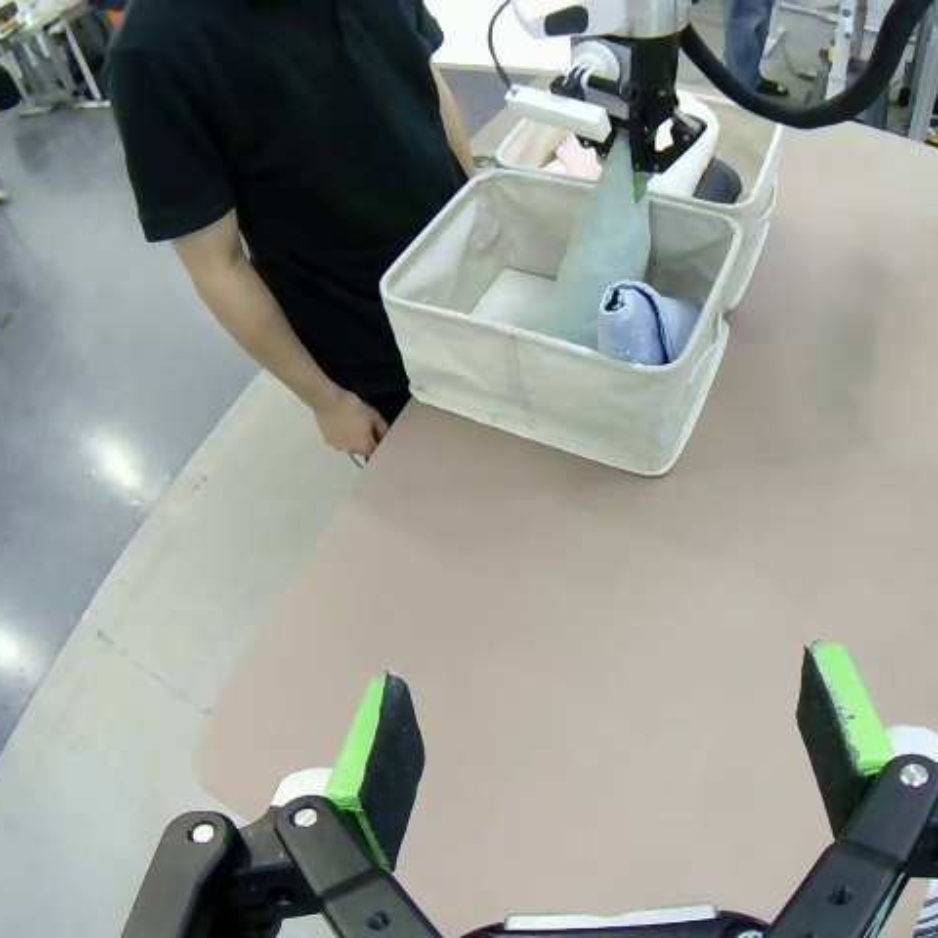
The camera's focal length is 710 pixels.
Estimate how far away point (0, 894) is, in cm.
116.7
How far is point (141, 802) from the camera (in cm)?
130.9
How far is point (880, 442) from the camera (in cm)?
63.5
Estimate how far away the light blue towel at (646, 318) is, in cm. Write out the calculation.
Actual size ≈ 5.5 cm
Opposite edges: (629, 362), (656, 294)
Apparent size = √((656 - 629)² + (362 - 294)²) = 73 px
Distance from the camera = focal length · actual size / apparent size = 710 · 5.5 / 73 = 53.5 cm
